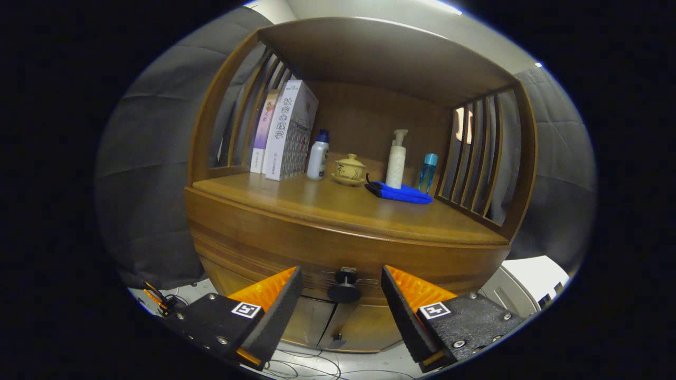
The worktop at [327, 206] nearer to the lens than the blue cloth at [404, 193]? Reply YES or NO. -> YES
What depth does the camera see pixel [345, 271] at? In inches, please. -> The distance between the lens and pixel [345, 271] is 7.4 inches.
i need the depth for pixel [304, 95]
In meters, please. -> The z-distance from the camera to pixel [304, 95] is 0.317 meters.
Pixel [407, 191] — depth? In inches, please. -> From the lens, pixel [407, 191] is about 14.8 inches away.
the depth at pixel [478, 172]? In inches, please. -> The z-distance from the camera to pixel [478, 172] is 12.0 inches.
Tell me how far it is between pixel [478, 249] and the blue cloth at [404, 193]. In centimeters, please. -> Taking depth into account, pixel [478, 249] and the blue cloth at [404, 193] are 21.3 centimeters apart.
